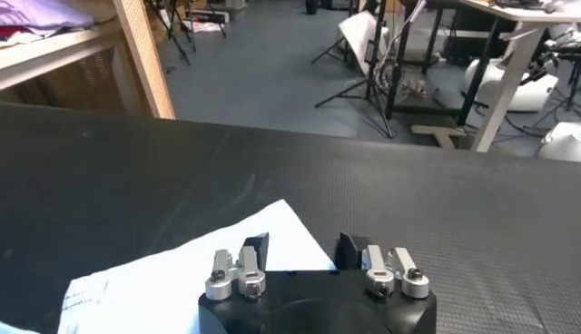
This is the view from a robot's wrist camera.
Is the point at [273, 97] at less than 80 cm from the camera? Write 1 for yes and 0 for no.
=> 0
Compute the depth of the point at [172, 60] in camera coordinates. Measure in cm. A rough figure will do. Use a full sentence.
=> The camera sees the point at [172, 60] at a depth of 248 cm.
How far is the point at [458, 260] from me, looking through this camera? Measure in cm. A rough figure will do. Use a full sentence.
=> Seen from the camera, the point at [458, 260] lies at a depth of 20 cm.
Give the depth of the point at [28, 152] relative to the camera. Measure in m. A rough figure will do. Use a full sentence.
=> The point at [28, 152] appears at a camera distance of 0.28 m.
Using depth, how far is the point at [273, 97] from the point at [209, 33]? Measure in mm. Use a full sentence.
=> The Euclidean distance from the point at [273, 97] to the point at [209, 33] measures 1581 mm.
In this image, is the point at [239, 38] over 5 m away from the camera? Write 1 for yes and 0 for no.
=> 0
